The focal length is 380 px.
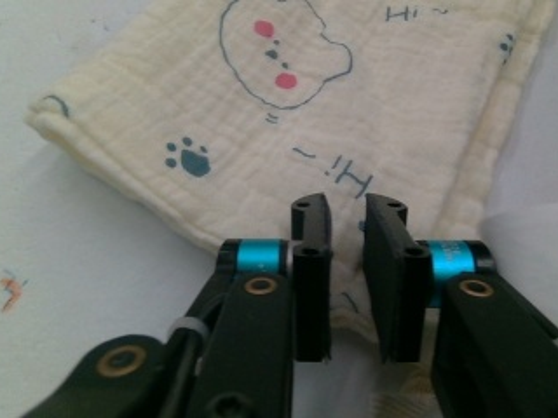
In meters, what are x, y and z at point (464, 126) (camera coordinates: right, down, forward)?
(0.058, -0.026, 0.114)

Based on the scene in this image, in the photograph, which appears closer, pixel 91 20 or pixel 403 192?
pixel 403 192

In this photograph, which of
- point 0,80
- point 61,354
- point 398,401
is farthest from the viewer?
point 0,80

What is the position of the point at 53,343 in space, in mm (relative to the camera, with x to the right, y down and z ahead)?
(-60, 36, 104)

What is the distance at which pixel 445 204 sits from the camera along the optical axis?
0.334 feet

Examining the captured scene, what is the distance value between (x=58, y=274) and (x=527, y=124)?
0.541ft

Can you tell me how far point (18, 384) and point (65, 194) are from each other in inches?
2.31

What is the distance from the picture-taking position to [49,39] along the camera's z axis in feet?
0.59

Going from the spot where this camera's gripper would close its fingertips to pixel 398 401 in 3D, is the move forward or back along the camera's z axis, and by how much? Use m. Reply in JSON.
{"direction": "back", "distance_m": 0.030}

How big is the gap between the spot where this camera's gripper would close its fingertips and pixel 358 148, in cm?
2.5

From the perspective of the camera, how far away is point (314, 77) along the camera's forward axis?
5.10 inches

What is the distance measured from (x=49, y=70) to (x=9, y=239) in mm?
82

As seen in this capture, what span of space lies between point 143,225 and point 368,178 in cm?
7.1

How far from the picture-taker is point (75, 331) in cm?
10.6

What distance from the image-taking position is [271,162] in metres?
0.11

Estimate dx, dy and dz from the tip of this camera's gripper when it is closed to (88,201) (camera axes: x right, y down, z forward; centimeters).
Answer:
(-8.2, -0.9, 1.7)

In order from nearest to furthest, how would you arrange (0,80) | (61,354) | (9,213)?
(61,354)
(9,213)
(0,80)

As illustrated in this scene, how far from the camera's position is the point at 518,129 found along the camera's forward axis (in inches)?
5.14

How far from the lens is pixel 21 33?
183mm

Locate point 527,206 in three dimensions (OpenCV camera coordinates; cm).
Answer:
(7.2, -0.1, 10.4)

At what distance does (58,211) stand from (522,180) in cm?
15.3

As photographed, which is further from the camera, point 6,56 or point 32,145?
point 6,56

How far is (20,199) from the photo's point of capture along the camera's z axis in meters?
0.13

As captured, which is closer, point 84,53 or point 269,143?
point 269,143

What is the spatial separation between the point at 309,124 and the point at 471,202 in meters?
0.05

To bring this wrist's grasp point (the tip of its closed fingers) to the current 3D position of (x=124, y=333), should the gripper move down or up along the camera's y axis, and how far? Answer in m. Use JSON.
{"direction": "down", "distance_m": 0.027}

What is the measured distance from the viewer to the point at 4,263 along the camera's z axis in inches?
4.68
